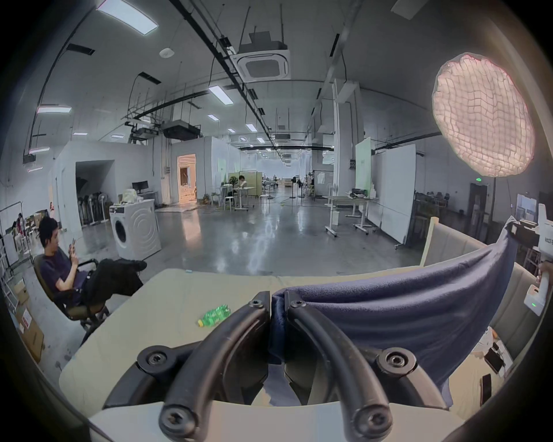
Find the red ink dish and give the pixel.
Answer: Red ink dish not visible.
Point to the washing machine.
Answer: (135,231)
